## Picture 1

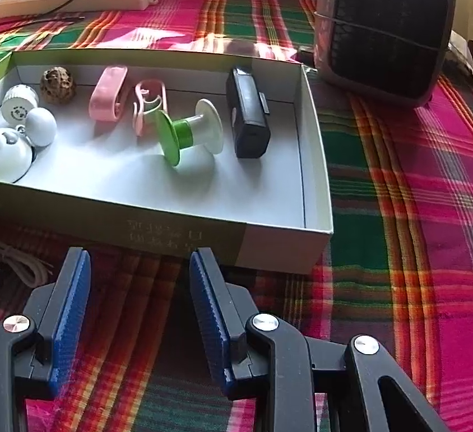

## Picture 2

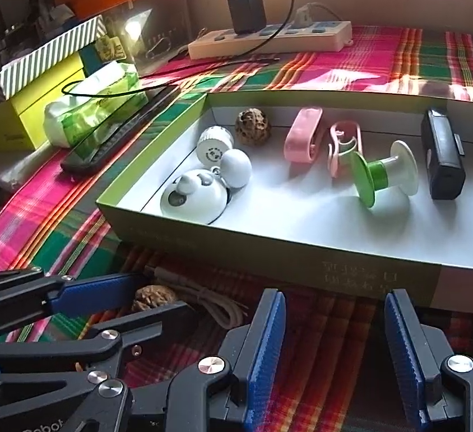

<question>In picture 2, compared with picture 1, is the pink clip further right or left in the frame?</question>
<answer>Right.</answer>
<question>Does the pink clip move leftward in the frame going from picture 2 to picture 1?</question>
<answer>Yes.</answer>
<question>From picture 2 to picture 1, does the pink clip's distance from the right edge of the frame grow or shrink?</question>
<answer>Grow.</answer>
